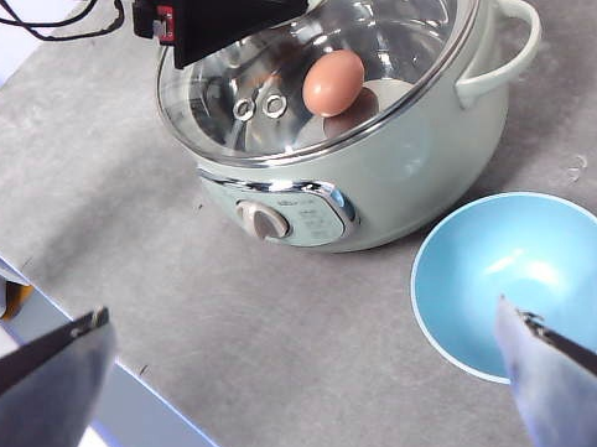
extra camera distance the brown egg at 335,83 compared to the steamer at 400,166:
8 cm.
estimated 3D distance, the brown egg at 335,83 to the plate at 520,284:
20 cm.
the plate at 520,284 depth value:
36 cm.
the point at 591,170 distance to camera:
39 cm.
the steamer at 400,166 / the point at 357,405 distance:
16 cm.
